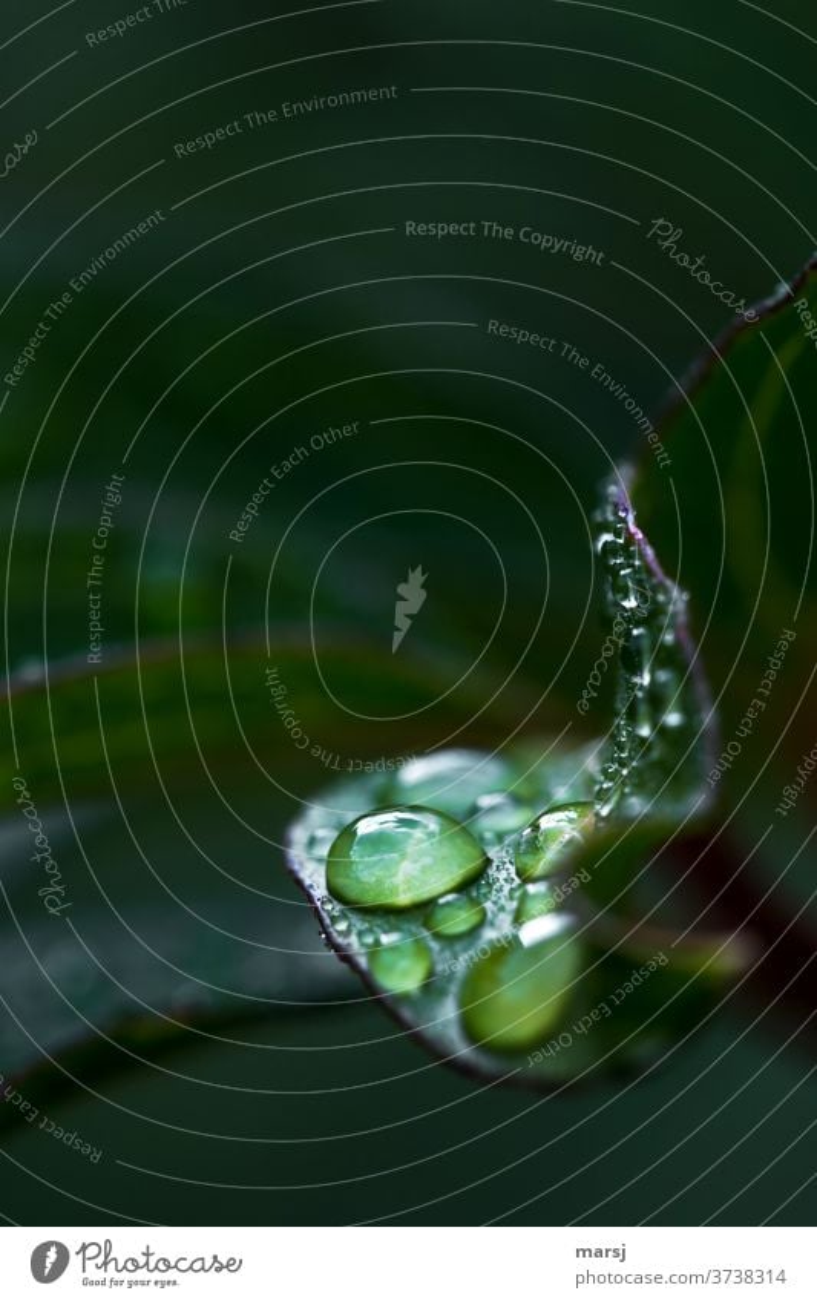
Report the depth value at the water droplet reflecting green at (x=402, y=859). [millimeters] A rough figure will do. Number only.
76
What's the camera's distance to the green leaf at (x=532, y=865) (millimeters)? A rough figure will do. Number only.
77
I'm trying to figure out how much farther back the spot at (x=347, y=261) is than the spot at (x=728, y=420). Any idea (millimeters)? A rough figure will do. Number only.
27
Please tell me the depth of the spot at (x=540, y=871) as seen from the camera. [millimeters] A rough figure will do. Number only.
76
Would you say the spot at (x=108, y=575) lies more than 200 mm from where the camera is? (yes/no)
No.
